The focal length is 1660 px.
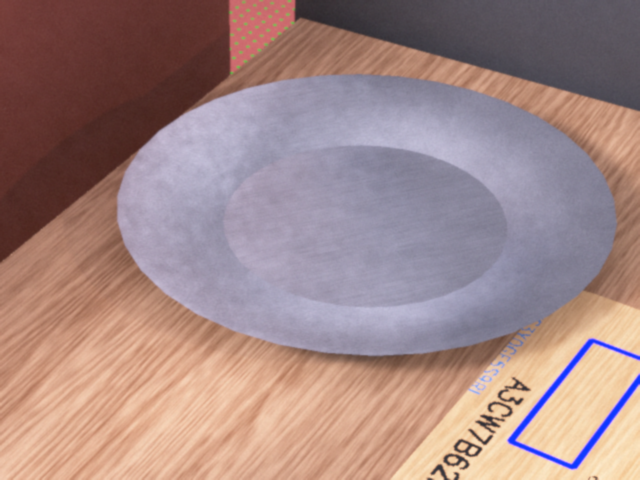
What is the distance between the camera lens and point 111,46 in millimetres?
985

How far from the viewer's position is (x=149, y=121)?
105.1 centimetres

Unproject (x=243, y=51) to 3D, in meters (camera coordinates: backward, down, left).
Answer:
(-2.549, -0.290, 0.118)

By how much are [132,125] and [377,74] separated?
6.21 inches

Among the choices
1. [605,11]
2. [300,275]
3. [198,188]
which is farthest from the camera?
[605,11]

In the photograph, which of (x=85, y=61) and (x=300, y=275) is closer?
(x=300, y=275)

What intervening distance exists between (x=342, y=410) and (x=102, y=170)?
326mm

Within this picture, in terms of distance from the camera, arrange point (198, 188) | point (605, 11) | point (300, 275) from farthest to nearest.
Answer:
point (605, 11) > point (198, 188) > point (300, 275)

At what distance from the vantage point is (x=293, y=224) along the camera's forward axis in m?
0.863

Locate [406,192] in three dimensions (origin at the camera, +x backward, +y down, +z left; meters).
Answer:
(-0.889, -0.025, -0.046)

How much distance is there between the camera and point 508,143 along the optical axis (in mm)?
915

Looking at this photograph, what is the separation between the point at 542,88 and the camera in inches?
38.97

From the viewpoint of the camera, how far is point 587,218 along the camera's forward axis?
85.1 centimetres

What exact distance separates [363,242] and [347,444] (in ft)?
0.487

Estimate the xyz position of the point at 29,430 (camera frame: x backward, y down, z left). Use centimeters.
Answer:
(-73.7, 8.5, 12.9)

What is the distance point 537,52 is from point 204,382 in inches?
13.69

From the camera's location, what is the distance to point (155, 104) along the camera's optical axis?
1051mm

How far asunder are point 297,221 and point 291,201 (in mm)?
19

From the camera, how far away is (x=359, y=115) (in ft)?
3.086

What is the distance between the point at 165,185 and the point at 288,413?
0.584ft

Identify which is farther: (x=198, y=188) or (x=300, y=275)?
(x=198, y=188)

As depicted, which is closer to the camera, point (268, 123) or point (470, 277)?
point (470, 277)

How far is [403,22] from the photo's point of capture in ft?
3.403
